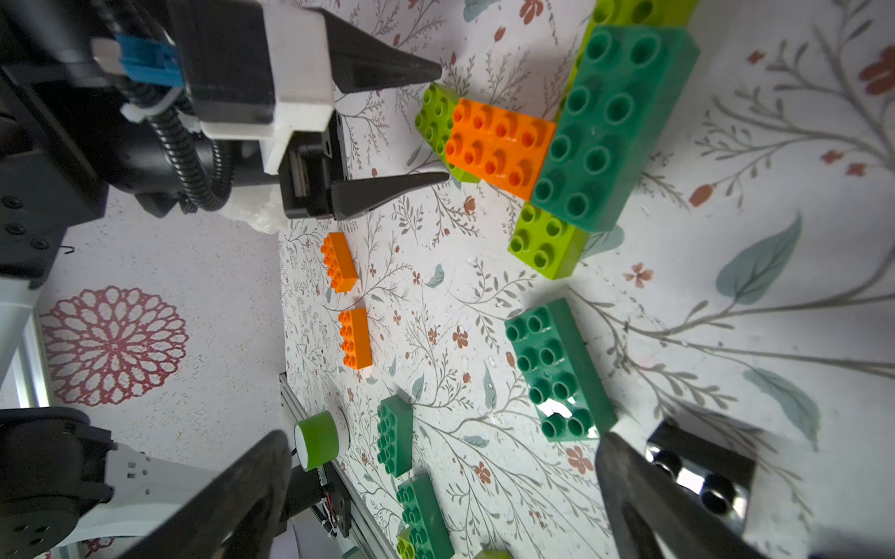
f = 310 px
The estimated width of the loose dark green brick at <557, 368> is 1.4 inches.
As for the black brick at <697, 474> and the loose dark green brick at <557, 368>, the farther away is the loose dark green brick.
